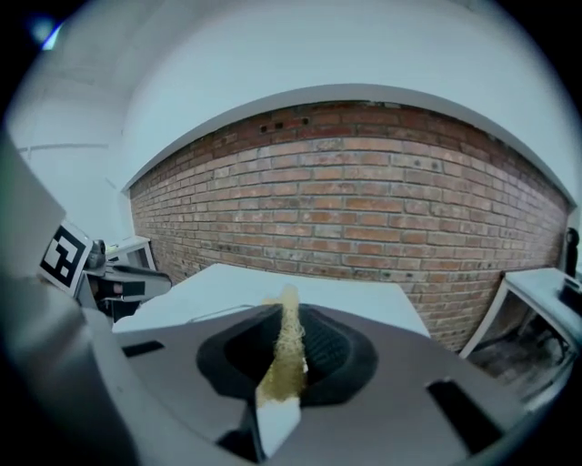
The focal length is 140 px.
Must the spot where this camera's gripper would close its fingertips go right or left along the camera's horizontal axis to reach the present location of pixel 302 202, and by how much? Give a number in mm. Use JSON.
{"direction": "right", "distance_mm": 49}

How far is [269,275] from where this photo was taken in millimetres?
535

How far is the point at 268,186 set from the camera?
0.584 meters

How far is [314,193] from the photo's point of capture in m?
0.535

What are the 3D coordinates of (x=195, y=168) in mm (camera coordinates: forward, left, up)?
(693, 588, 402)

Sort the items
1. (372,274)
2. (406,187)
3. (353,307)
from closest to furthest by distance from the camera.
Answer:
(353,307)
(406,187)
(372,274)

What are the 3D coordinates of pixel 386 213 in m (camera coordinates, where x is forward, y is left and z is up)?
(0.468, -0.362, 0.082)

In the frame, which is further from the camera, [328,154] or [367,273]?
[367,273]

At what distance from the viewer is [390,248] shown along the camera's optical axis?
1.597 feet

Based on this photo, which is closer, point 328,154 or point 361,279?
point 328,154

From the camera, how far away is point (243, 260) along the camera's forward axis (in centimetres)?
71.7

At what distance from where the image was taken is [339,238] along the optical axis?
1.781 feet

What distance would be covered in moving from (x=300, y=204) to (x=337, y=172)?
0.195 meters

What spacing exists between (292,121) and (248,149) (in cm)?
23.7

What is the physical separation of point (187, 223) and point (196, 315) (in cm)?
74.1

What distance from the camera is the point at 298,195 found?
1.824ft

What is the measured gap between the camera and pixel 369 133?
0.417m

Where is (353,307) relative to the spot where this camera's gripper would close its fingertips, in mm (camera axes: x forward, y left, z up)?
(235, -178, -151)

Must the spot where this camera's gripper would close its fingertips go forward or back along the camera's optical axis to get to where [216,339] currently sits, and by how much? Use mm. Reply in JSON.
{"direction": "back", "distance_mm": 56}

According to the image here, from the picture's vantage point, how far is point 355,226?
1.687 feet

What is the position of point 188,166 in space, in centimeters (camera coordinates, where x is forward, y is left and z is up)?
(70.8, 66.6, 44.1)

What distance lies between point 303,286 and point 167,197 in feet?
3.873

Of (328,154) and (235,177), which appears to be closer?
(328,154)

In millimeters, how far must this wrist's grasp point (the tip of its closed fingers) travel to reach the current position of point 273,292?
349

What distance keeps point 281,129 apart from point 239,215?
44.5 cm

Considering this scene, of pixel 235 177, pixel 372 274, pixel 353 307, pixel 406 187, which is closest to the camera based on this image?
pixel 353 307

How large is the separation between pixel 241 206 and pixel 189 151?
1.869 ft
